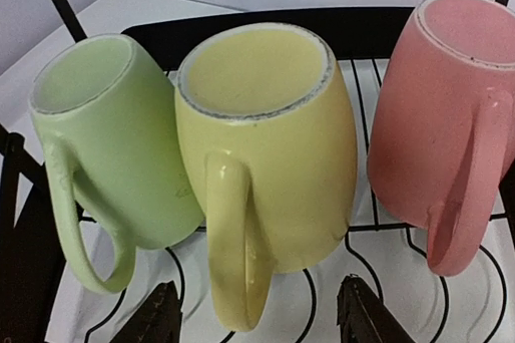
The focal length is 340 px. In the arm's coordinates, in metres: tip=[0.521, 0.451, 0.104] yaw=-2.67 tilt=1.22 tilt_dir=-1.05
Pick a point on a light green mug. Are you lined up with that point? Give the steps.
Light green mug: at (101, 100)
Spot straight below the gripper: (282, 336)
Gap right in the image ≈ -0.057 m
Gap up in the image ≈ 0.067 m
Image right, in the arm's axes = (cos(yaw), sin(yaw)) = (cos(-2.67), sin(-2.67)) = (-0.891, -0.454)
Image up, in the arm's axes = (-sin(yaw), cos(yaw)) = (0.454, -0.891)
Move = gap right × image right + gap up × image up = -0.057 × (-0.891, -0.454) + 0.067 × (0.454, -0.891) = (0.081, -0.034) m
New position = tip + move = (0.521, 0.451) + (0.081, -0.034) = (0.602, 0.417) m
Distance to move = √(0.081² + (-0.034)²) = 0.088 m
Lined up (within 0.02 m)? 0.088 ≥ 0.02, so no
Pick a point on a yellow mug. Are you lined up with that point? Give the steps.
Yellow mug: at (266, 118)
Spot straight below the gripper: (282, 336)
Gap right in the image ≈ 0.007 m (as if seen from straight overhead; perspective puts the point's pixel left of the landing spot)
Gap up in the image ≈ 0.046 m
Image right, in the arm's axes = (cos(yaw), sin(yaw)) = (cos(-2.67), sin(-2.67)) = (-0.891, -0.454)
Image up, in the arm's axes = (-sin(yaw), cos(yaw)) = (0.454, -0.891)
Move = gap right × image right + gap up × image up = 0.007 × (-0.891, -0.454) + 0.046 × (0.454, -0.891) = (0.015, -0.044) m
New position = tip + move = (0.521, 0.451) + (0.015, -0.044) = (0.536, 0.407) m
Distance to move = √(0.015² + (-0.044)²) = 0.046 m
Lined up (within 0.02 m)? 0.046 ≥ 0.02, so no
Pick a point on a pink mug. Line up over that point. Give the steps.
Pink mug: at (455, 107)
Spot straight below the gripper: (282, 336)
Gap right in the image ≈ 0.078 m
Gap up in the image ≈ 0.058 m
Image right, in the arm's axes = (cos(yaw), sin(yaw)) = (cos(-2.67), sin(-2.67)) = (-0.891, -0.454)
Image up, in the arm's axes = (-sin(yaw), cos(yaw)) = (0.454, -0.891)
Move = gap right × image right + gap up × image up = 0.078 × (-0.891, -0.454) + 0.058 × (0.454, -0.891) = (-0.043, -0.087) m
New position = tip + move = (0.521, 0.451) + (-0.043, -0.087) = (0.478, 0.364) m
Distance to move = √((-0.043)² + (-0.087)²) = 0.097 m
Lined up to begin with (within 0.02 m)? 0.097 ≥ 0.02, so no
